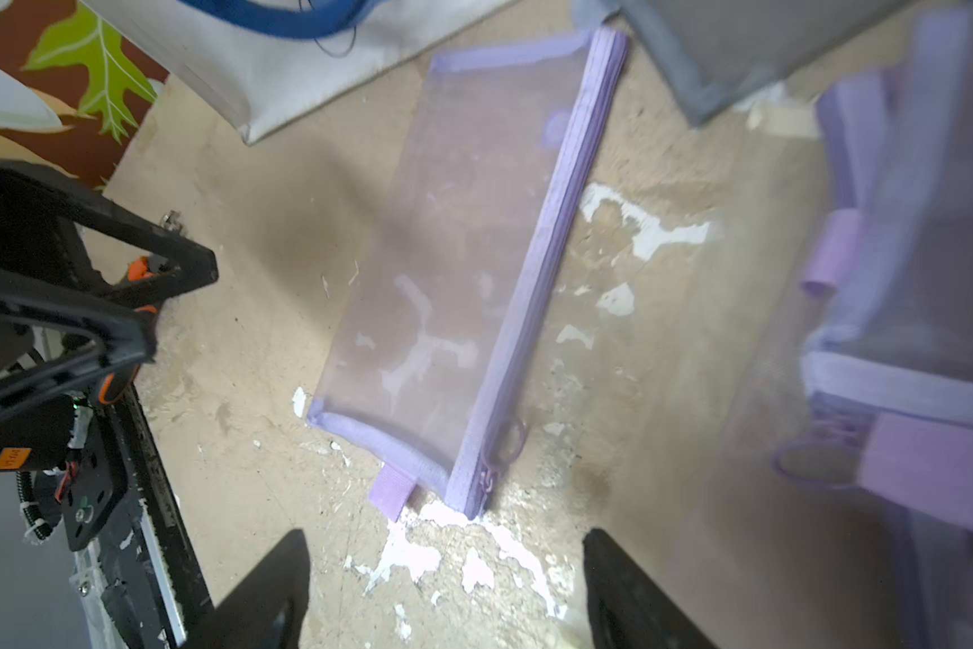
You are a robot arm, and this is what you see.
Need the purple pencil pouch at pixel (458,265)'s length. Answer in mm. Probably 250 mm.
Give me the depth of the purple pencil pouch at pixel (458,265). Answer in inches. 8.2 in or so.
